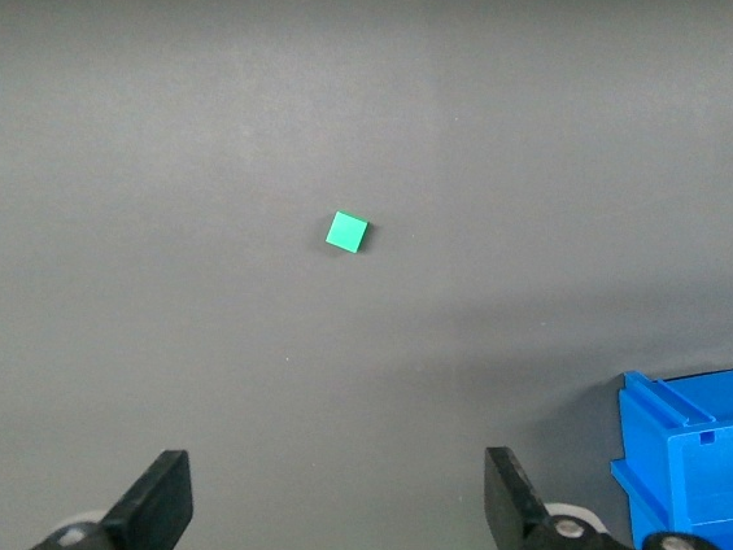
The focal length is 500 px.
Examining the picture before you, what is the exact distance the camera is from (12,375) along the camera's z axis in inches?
24.68

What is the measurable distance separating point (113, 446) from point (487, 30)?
2.192ft

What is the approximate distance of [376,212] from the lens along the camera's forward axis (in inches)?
22.59

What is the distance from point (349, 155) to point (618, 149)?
0.295 meters

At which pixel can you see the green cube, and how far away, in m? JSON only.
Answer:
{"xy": [349, 231], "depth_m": 0.548}

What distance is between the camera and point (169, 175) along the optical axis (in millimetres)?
575

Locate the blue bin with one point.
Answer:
[712, 448]

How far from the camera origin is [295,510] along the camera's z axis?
2.114 feet

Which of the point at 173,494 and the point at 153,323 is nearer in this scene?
the point at 173,494

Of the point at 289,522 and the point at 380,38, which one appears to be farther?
the point at 289,522

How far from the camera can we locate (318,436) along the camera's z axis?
62.4 cm

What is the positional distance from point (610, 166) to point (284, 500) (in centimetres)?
56.4

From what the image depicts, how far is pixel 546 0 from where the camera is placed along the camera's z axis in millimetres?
527

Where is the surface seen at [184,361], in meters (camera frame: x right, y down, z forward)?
(-0.223, 0.106, 0.614)

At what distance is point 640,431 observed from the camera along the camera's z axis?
53.9cm

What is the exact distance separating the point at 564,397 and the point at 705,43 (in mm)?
414

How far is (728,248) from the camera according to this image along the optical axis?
562 millimetres

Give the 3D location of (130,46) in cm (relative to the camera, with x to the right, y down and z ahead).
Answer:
(-25.6, -24.8, 55.2)

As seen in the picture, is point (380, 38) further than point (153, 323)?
No
